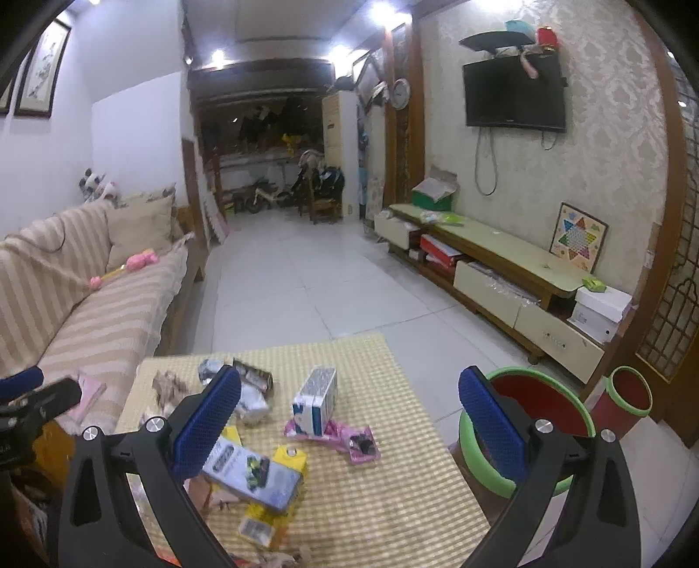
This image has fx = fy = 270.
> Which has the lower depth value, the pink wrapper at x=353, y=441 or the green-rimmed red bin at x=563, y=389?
pink wrapper
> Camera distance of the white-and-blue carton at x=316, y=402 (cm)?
30.6
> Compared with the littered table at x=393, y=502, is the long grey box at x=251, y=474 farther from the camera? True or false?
False.
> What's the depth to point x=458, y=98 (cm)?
144.1
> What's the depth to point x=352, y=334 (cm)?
128.4
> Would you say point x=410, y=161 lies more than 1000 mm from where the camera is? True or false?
True.
